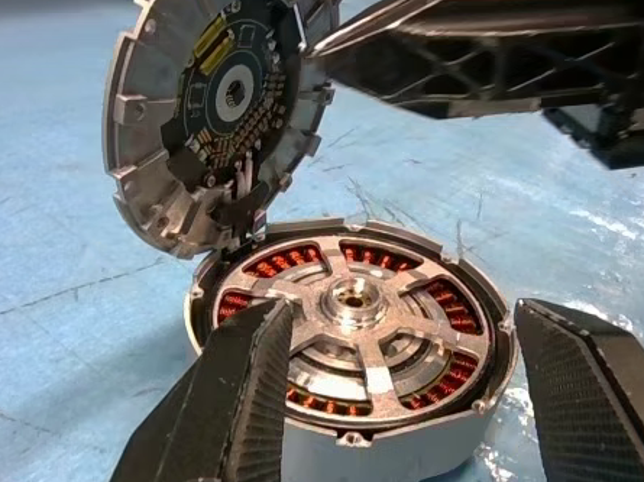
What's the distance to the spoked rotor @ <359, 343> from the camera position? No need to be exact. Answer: 154 millimetres
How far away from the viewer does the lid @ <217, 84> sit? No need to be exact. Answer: 149 millimetres
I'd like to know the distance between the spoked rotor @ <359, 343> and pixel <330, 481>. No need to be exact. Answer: 36 millimetres
